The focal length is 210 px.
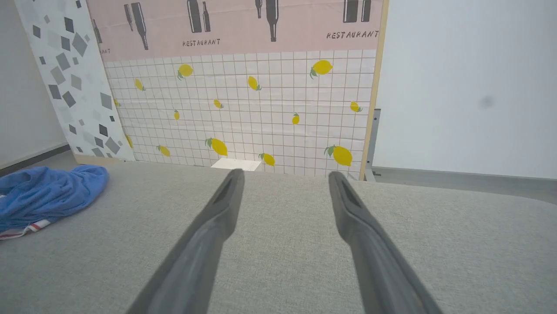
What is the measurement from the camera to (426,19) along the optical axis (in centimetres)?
72.2

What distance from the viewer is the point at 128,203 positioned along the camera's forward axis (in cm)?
35.7

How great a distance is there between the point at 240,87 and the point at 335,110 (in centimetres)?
37.3

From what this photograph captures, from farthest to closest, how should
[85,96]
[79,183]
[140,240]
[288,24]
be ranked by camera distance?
[85,96] → [288,24] → [79,183] → [140,240]

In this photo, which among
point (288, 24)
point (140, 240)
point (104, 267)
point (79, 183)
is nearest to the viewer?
point (104, 267)

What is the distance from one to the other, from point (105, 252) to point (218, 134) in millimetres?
720

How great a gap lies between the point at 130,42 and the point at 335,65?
84.2cm

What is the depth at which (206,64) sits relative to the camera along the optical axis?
0.829 m

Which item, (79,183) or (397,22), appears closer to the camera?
(79,183)

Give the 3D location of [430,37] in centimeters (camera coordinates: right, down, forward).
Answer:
(55.0, -42.6, 73.9)

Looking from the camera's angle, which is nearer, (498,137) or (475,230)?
(475,230)

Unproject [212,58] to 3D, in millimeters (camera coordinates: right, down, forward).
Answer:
(-244, -376, 812)

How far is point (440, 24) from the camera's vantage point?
716 mm

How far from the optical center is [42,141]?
143.2 centimetres

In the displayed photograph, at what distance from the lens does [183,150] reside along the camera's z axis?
103.8 centimetres

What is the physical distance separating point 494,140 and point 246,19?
1052 millimetres

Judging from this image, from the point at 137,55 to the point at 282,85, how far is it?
2.108 feet

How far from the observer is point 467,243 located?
10.36 inches

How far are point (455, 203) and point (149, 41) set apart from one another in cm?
109.5

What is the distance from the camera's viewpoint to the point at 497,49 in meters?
0.697

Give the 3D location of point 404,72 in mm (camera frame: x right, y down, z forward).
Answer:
(490, -323, 804)

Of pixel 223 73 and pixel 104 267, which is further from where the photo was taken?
pixel 223 73

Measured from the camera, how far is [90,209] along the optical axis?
348 millimetres
